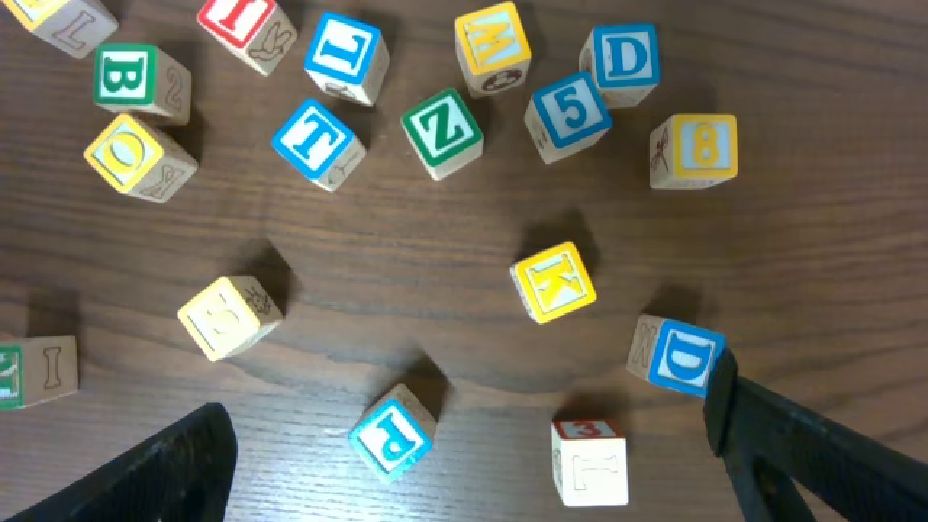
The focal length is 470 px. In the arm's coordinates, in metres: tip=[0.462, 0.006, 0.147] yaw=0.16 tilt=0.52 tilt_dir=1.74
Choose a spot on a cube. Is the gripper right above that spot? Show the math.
Cube: at (569, 121)
Spot straight below the gripper: (461, 351)
Gap right in the image ≈ 0.049 m
Gap up in the image ≈ 0.112 m
Image right, in the arm's axes = (cos(yaw), sin(yaw)) = (cos(0.16), sin(0.16)) = (0.987, 0.159)
Image up, in the arm's axes = (-sin(yaw), cos(yaw)) = (-0.159, 0.987)
Move = gap right × image right + gap up × image up = 0.049 × (0.987, 0.159) + 0.112 × (-0.159, 0.987) = (0.031, 0.118) m
Goal = tip + move = (0.462, 0.006) + (0.031, 0.118) = (0.493, 0.124) m
Length of the move = √(0.031² + 0.118²) = 0.122 m
Lined up (within 0.02 m)? 0.122 ≥ 0.02, so no
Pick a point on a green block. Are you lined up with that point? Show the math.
Green block: at (126, 60)
Spot straight below the gripper: (461, 351)
Gap right in the image ≈ -0.163 m
Gap up in the image ≈ 0.142 m
Image right, in the arm's axes = (cos(yaw), sin(yaw)) = (cos(0.16), sin(0.16)) = (0.987, 0.159)
Image up, in the arm's axes = (-sin(yaw), cos(yaw)) = (-0.159, 0.987)
Move = gap right × image right + gap up × image up = -0.163 × (0.987, 0.159) + 0.142 × (-0.159, 0.987) = (-0.183, 0.114) m
Goal = tip + move = (0.462, 0.006) + (-0.183, 0.114) = (0.279, 0.120) m
Length of the move = √((-0.183)² + 0.114²) = 0.216 m
Lined up (within 0.02 m)? 0.216 ≥ 0.02, so no
